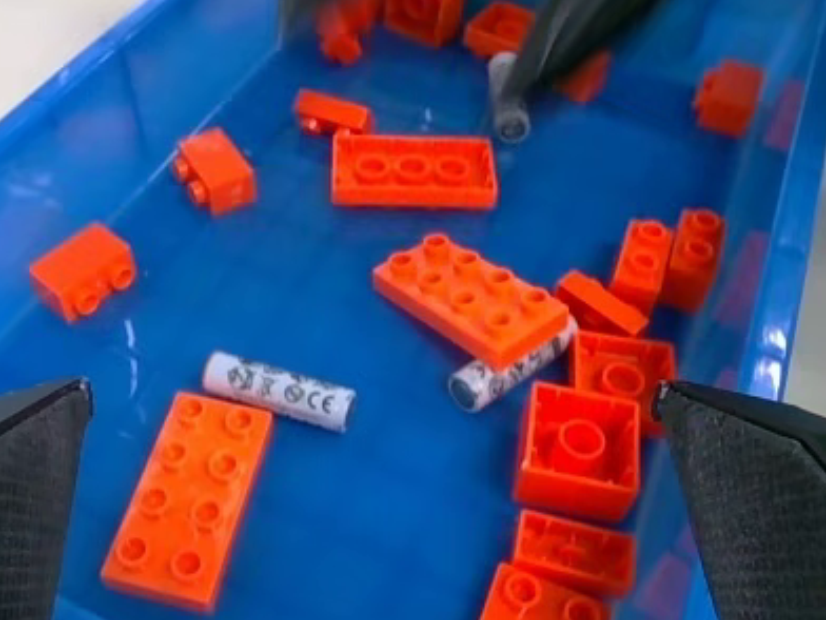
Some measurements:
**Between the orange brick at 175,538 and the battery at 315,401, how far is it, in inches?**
2.1 inches.

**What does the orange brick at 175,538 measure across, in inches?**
1.1 inches.

